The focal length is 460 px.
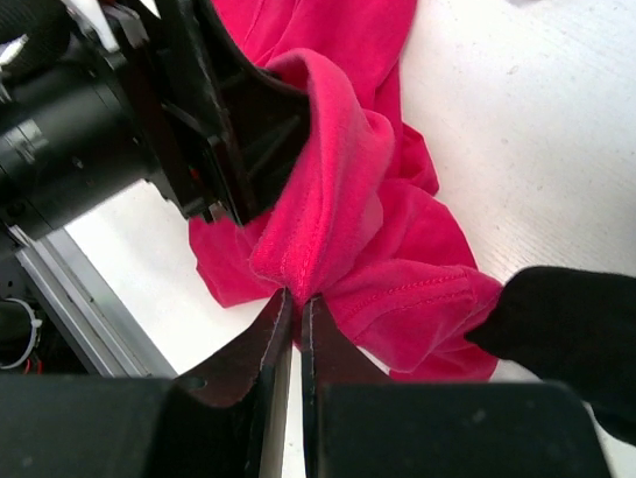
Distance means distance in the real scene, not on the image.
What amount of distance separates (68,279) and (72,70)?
13.55 inches

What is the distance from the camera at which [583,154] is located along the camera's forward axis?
0.303m

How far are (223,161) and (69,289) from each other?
35.5 cm

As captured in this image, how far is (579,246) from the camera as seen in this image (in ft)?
0.962

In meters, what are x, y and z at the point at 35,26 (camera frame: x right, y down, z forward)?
(-0.096, -0.072, 0.156)

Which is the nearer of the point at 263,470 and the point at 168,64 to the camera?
the point at 263,470

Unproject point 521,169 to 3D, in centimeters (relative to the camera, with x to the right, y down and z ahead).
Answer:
(14.0, -4.8, 31.5)

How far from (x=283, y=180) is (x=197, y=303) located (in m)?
0.206

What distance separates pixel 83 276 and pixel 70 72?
0.331 meters

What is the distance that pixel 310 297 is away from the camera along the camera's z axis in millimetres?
134

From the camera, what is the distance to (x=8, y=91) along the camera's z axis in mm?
159

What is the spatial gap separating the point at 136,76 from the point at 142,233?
285mm

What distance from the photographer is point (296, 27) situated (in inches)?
13.96

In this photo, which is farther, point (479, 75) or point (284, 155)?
point (479, 75)

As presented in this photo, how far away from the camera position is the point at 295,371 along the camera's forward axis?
0.081 meters

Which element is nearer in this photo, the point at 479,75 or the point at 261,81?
the point at 261,81

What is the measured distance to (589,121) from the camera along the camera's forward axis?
30.5 cm

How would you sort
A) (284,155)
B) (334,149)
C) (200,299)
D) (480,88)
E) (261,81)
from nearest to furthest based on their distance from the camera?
1. (334,149)
2. (261,81)
3. (284,155)
4. (480,88)
5. (200,299)

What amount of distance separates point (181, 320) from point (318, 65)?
10.65 inches

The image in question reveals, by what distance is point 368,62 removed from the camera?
34.0 centimetres

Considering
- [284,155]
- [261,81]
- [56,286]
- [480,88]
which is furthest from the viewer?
[56,286]

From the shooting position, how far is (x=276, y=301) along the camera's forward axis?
0.129 meters

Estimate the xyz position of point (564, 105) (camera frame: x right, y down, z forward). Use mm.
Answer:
(169, -92, 313)
